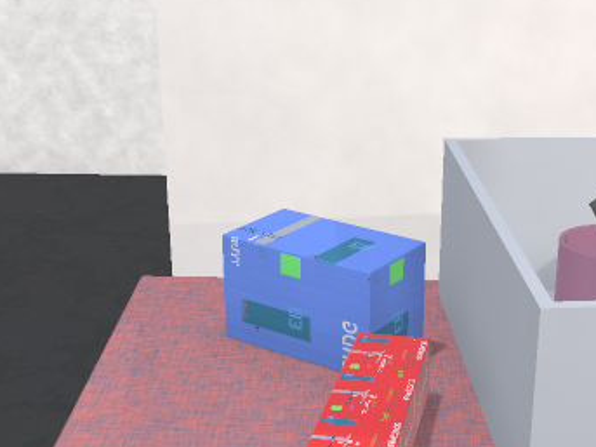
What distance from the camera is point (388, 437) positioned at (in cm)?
56.8

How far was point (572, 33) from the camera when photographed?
38.25 inches

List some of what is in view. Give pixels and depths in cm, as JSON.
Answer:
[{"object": "box", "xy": [320, 286], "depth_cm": 70.9}]

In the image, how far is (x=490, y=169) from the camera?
80.0 centimetres

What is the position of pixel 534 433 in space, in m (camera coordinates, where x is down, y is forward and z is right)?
(0.103, 0.539, 0.116)

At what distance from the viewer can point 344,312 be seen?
2.305ft

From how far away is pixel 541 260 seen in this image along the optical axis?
0.824 meters

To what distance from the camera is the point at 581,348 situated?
1.719 feet

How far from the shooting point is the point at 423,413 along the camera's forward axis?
667 millimetres

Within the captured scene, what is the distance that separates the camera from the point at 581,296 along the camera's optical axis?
0.682 metres

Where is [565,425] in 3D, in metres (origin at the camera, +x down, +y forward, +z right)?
(0.099, 0.538, 0.131)
